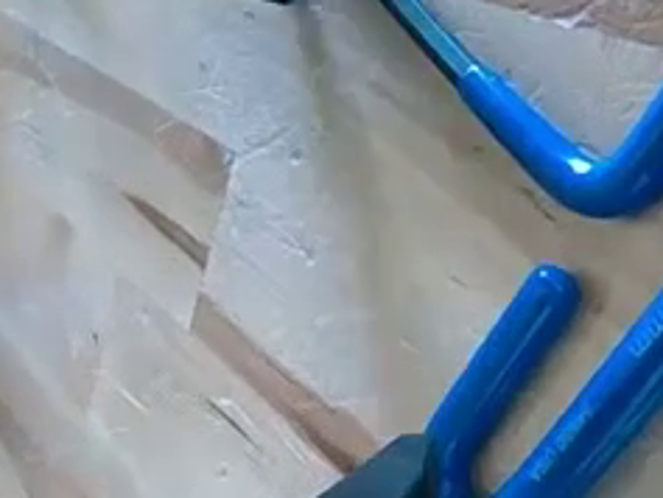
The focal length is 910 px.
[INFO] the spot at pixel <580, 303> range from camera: 12.2 centimeters.
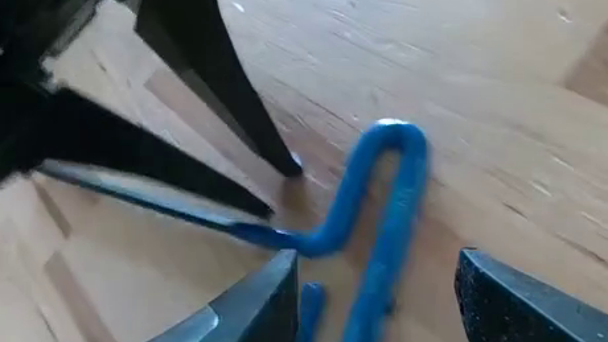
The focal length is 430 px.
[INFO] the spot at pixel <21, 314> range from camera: 19.5 centimeters.
